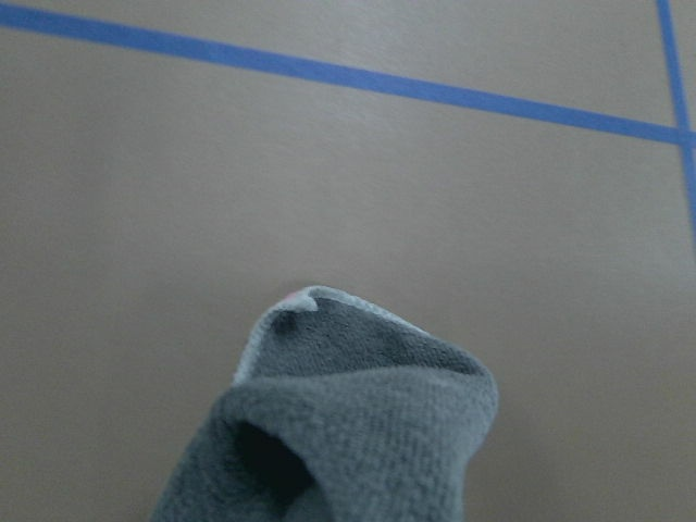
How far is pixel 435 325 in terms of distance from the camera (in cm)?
21.3

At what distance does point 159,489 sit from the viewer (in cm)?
17.2

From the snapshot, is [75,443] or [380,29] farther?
[380,29]

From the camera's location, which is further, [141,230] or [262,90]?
[262,90]

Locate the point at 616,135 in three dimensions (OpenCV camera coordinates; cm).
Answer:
(14.0, -6.5, 26.4)

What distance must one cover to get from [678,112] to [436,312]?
0.631ft

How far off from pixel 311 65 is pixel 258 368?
0.434ft

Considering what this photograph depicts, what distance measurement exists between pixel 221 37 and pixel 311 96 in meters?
0.04

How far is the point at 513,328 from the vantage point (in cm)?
22.3

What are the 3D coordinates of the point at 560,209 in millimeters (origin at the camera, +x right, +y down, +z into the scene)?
(102, -24, 244)

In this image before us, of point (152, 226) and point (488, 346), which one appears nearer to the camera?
point (152, 226)

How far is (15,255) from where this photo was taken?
0.574ft

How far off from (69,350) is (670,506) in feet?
0.85

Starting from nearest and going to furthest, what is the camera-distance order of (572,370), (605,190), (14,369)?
(14,369), (572,370), (605,190)

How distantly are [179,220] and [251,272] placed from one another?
0.03 m

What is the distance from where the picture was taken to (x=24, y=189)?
180 millimetres

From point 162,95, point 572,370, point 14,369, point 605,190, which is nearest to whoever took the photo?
point 14,369

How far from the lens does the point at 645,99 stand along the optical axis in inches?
10.85

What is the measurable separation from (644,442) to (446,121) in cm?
17.3

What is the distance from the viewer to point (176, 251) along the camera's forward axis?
7.49 inches

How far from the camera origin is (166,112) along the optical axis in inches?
7.89

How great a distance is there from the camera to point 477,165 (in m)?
0.24

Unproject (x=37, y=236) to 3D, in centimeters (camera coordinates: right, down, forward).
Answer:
(-11.1, -0.8, 17.8)
